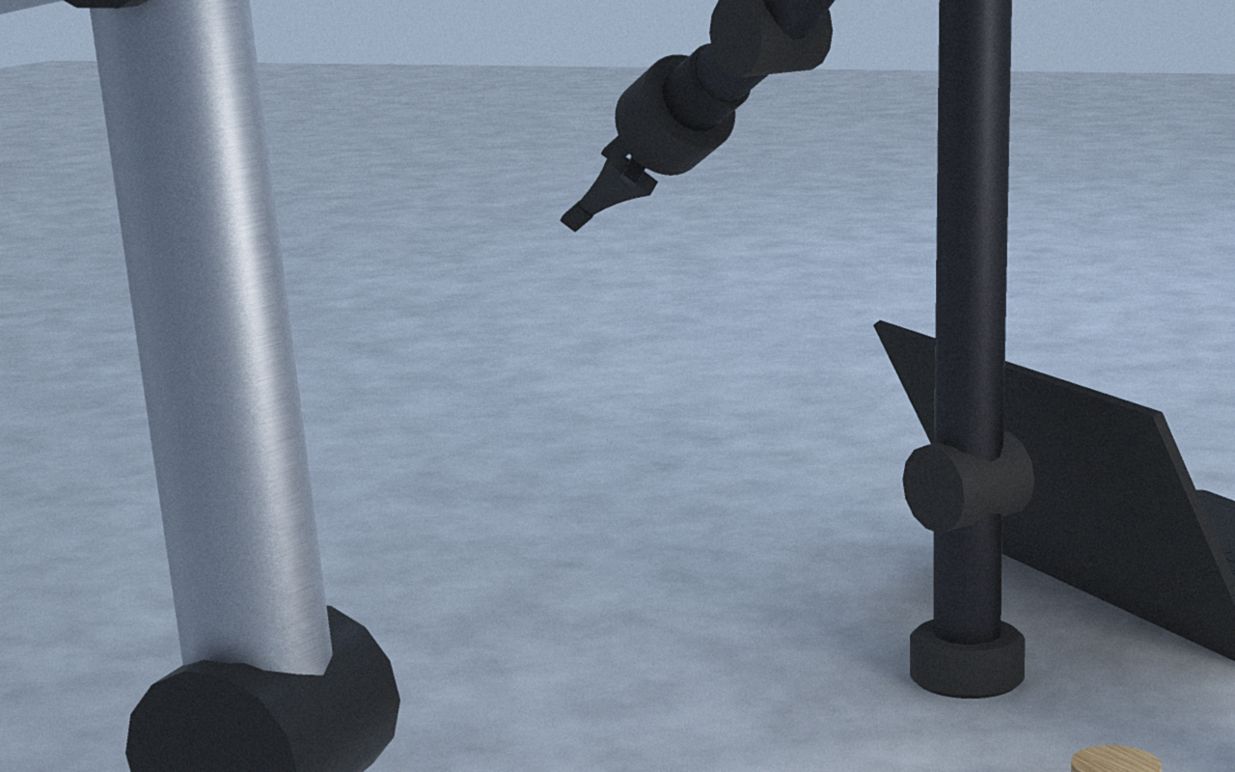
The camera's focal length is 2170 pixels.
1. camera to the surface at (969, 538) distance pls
1.49m
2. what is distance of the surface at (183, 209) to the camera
1.06m
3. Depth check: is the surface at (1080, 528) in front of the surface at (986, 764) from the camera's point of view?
nope
